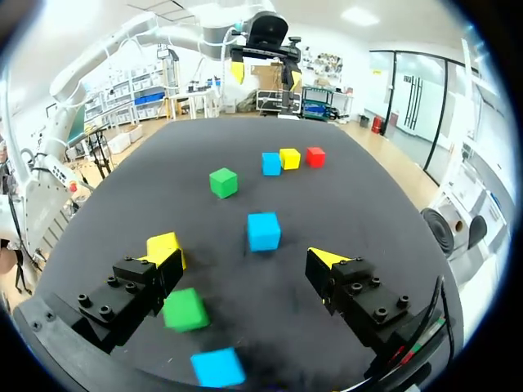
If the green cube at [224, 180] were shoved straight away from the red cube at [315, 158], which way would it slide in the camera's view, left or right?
Left.
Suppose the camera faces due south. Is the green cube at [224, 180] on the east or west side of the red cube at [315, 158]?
East.
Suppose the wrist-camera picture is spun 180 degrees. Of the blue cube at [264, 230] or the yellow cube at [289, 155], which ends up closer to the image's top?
The blue cube.
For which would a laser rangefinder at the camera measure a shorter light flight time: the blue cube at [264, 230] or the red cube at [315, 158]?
The blue cube.
